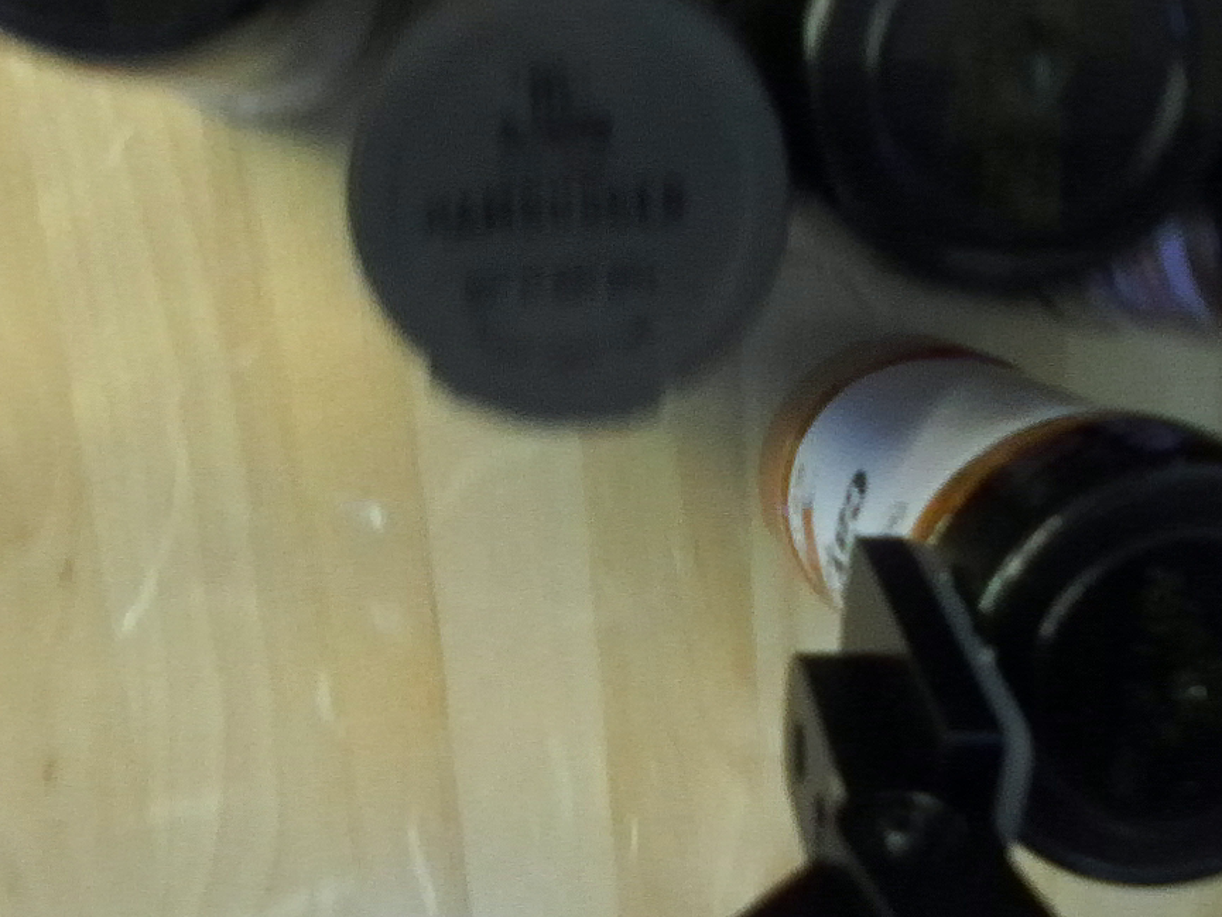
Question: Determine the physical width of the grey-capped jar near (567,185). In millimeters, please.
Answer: Close to 40 mm.

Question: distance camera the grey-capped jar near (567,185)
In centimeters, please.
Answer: Depth: 13.5 cm.

